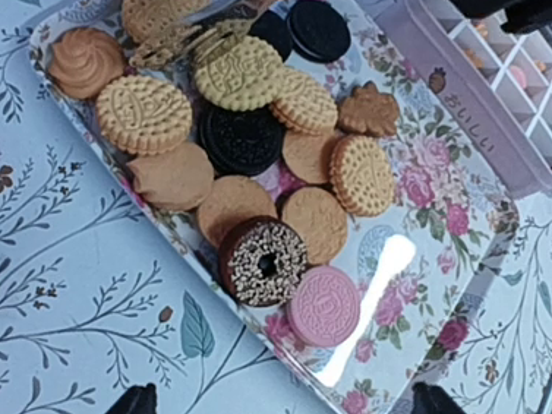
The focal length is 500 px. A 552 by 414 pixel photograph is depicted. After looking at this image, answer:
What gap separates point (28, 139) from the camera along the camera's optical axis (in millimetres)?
223

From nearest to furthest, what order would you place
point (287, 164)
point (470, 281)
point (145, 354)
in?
point (145, 354)
point (287, 164)
point (470, 281)

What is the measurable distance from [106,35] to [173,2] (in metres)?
0.040

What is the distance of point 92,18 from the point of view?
0.807 ft

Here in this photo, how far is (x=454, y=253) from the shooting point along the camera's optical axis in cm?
32.4

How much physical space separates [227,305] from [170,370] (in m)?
0.044

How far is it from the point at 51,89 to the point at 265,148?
11.4cm

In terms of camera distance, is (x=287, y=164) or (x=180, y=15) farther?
(x=287, y=164)

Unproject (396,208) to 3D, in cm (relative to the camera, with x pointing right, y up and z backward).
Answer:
(7.6, -0.1, -31.0)

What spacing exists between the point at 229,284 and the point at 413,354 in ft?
0.432

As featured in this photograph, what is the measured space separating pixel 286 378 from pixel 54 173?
6.13 inches

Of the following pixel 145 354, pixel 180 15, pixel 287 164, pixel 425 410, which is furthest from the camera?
pixel 287 164

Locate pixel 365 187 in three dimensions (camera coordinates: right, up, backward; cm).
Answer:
(5.1, 1.1, -28.1)

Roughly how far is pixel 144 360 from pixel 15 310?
0.064 meters

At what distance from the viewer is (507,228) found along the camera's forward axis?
13.65 inches

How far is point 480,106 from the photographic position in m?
0.318

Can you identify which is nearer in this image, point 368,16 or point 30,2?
point 30,2

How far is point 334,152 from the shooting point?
28.2 centimetres

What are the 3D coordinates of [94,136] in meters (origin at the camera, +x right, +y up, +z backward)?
(-0.088, 0.033, -0.229)

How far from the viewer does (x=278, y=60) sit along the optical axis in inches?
10.14

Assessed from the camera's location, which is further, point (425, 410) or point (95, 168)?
point (95, 168)

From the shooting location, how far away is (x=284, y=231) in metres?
0.238

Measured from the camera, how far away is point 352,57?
12.97 inches
